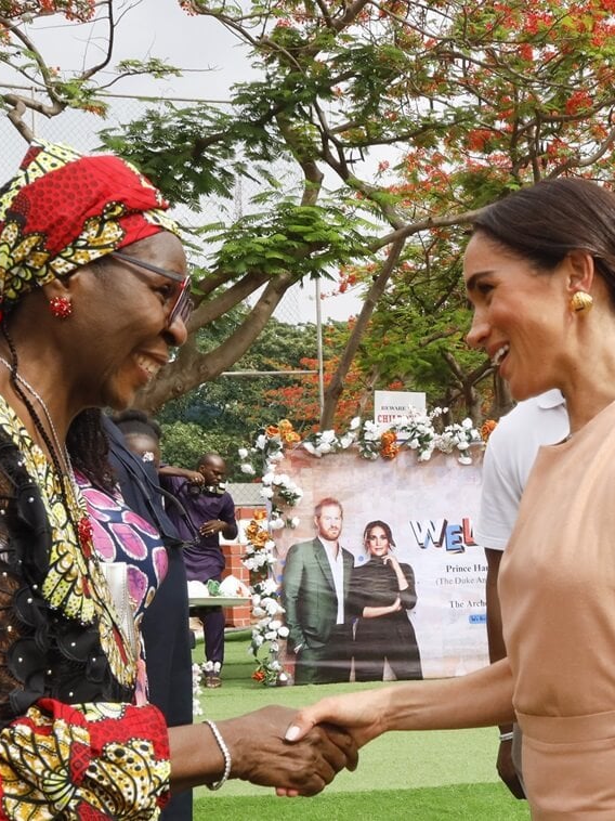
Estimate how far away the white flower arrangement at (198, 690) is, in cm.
939.8
